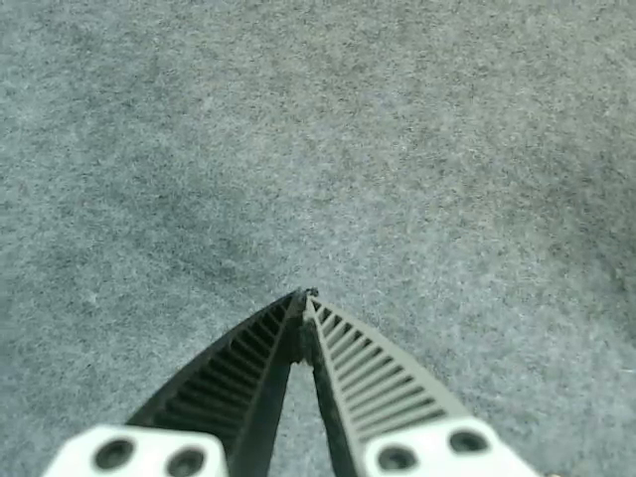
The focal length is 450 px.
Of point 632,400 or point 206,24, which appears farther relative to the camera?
point 206,24

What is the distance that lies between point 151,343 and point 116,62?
0.15 m

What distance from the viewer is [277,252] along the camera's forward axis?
204mm

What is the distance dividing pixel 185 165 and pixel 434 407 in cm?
17.2

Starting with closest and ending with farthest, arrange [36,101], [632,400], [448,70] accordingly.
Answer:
[632,400] < [36,101] < [448,70]

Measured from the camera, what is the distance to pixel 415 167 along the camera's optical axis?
225 mm

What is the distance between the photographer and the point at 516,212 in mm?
220

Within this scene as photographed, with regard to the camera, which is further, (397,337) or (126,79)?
(126,79)

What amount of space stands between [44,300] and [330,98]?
0.16 metres

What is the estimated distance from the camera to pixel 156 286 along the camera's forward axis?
19.5 centimetres

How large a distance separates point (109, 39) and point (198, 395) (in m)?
0.22

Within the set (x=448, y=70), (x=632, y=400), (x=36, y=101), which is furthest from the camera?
(x=448, y=70)

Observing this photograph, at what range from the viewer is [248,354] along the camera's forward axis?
0.10 metres

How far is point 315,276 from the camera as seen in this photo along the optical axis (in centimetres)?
20.1

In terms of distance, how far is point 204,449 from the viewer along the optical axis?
73 millimetres

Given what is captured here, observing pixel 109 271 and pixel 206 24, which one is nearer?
pixel 109 271

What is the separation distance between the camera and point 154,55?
23.9cm

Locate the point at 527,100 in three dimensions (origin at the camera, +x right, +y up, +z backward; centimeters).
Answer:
(11.4, 7.4, -24.4)

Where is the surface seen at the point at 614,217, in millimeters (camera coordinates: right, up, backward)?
(147, 10, -223)

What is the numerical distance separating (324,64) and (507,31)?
0.362ft

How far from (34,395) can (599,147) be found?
0.29m

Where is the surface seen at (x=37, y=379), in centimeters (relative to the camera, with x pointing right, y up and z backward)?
(-11.1, -5.7, -17.9)

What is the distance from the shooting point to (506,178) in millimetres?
226
